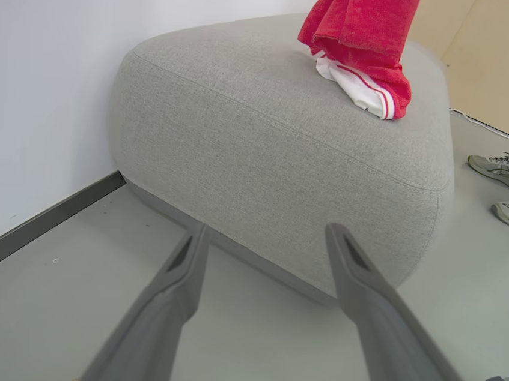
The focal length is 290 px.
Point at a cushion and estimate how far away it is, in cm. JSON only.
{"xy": [274, 132], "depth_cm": 37.7}
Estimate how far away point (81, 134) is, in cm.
49.7
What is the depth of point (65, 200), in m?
0.54
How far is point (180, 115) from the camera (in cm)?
40.4
